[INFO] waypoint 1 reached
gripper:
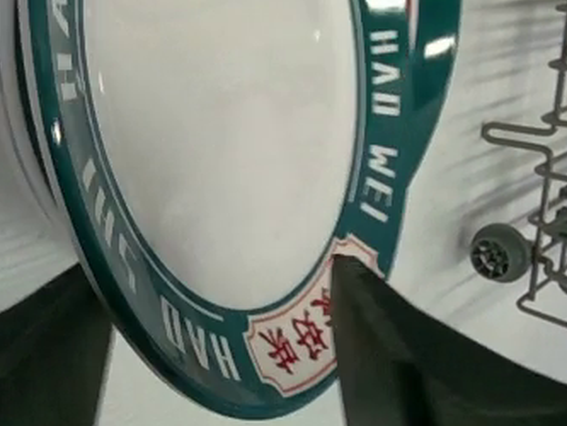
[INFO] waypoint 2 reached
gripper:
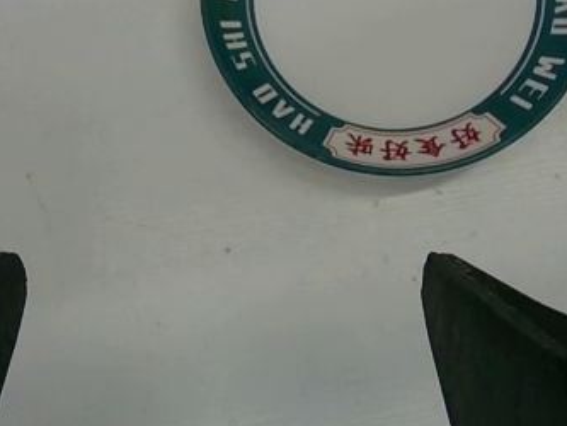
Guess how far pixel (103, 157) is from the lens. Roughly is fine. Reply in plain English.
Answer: The depth at pixel (103, 157) is 37 cm.
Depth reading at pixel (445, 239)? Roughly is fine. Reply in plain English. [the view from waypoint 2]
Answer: Measured from the camera, pixel (445, 239) is 36 cm away.
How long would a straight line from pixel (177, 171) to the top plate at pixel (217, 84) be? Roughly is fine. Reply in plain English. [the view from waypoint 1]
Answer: The real-world distance between pixel (177, 171) and the top plate at pixel (217, 84) is approximately 3 cm.
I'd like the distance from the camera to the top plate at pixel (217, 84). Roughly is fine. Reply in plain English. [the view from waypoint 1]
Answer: The camera sees the top plate at pixel (217, 84) at a depth of 22 cm.
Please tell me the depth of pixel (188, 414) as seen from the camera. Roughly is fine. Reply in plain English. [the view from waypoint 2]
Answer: The camera is separated from pixel (188, 414) by 36 cm.
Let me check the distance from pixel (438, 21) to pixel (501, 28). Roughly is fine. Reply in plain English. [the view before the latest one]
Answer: The direct distance between pixel (438, 21) and pixel (501, 28) works out to 13 cm.
